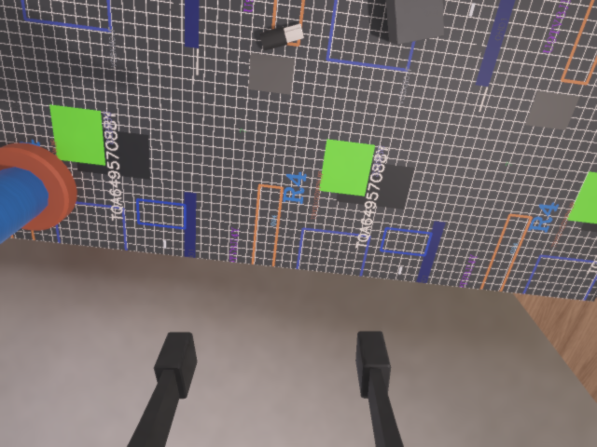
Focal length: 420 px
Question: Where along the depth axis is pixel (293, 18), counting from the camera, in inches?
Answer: Its depth is about 14.3 inches.

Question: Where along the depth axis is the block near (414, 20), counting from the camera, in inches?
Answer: Its depth is about 12.9 inches.

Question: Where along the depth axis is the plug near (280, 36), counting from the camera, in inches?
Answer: Its depth is about 14.1 inches.

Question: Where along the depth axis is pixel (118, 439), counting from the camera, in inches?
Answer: Its depth is about 14.8 inches.

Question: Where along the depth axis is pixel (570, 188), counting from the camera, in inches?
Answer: Its depth is about 16.9 inches.

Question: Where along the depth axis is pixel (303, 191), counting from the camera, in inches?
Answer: Its depth is about 17.1 inches.

